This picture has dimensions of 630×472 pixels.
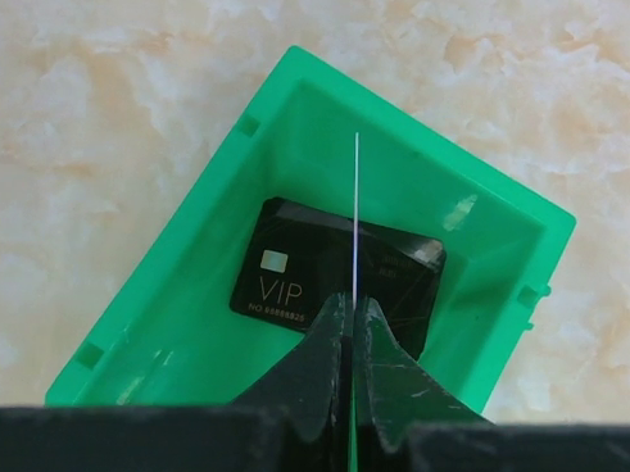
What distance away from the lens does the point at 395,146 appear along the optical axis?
0.198m

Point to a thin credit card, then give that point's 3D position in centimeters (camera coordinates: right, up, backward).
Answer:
[356,210], at (2.0, 1.2, -25.9)

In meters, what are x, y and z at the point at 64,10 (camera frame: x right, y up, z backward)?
(-0.122, 0.110, -0.278)

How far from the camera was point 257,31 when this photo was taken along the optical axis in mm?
282

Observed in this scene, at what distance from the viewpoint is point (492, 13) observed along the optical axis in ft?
0.960

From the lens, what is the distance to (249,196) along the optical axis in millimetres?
237

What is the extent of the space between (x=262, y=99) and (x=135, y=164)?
0.099 metres

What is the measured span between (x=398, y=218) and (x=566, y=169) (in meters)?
0.096

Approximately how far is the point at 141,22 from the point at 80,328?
0.493ft

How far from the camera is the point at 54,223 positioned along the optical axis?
258 mm

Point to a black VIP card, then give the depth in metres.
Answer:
[313,273], 0.249 metres

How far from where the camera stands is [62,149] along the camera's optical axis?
0.869ft

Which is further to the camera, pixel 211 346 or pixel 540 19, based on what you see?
pixel 540 19

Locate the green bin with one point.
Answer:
(182,304)

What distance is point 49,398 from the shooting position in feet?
0.564

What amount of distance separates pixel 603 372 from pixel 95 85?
0.924 ft

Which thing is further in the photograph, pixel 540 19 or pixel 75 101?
pixel 540 19

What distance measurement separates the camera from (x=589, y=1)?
0.978ft

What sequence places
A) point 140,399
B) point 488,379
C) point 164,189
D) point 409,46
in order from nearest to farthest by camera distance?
point 488,379 → point 140,399 → point 164,189 → point 409,46

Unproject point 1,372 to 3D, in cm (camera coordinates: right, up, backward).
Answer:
(-13.4, -5.9, -24.4)
